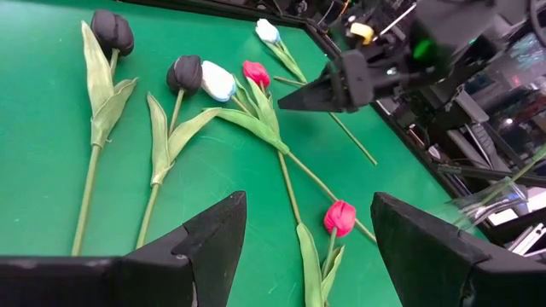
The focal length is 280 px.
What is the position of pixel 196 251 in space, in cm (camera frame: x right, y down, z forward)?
(-1.7, 2.1, 6.0)

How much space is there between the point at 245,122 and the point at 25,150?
188 mm

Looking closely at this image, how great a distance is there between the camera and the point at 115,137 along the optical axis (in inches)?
8.50

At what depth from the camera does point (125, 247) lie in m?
0.175

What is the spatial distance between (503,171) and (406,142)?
0.709ft

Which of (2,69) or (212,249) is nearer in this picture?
(212,249)

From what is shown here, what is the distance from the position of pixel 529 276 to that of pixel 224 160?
25.0 cm

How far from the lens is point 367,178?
45.3 cm

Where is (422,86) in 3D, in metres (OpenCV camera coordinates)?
(0.174, -0.082, 0.324)

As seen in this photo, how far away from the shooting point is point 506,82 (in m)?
1.134

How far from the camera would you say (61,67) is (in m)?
0.221

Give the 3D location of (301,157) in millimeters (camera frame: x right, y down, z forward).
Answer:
(34, 2, 367)

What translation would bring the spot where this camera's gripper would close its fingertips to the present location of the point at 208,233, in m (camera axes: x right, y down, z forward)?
(-0.027, 0.000, -0.040)

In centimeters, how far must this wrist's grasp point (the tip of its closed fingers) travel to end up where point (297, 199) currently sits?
20.2

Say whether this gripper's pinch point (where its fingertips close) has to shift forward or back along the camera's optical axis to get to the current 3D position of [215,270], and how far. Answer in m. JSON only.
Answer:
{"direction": "back", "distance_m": 0.038}

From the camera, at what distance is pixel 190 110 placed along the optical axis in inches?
11.20

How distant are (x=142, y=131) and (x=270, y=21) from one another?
1.513 feet

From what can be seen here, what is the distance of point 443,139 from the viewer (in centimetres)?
92.9

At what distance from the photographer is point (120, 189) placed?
19.5 cm

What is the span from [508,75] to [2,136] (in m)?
1.467

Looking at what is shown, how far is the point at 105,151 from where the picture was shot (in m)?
0.204

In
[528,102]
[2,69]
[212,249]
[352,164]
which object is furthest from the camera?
[528,102]

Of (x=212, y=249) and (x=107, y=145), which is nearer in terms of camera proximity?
(x=212, y=249)

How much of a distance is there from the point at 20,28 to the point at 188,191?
0.186 meters

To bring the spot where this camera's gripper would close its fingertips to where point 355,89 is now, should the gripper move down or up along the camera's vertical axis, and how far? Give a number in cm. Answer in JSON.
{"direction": "up", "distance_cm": 8.4}

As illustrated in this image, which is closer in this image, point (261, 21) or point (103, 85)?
point (103, 85)

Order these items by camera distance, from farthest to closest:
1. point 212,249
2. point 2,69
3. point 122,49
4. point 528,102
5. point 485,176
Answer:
1. point 528,102
2. point 485,176
3. point 122,49
4. point 2,69
5. point 212,249
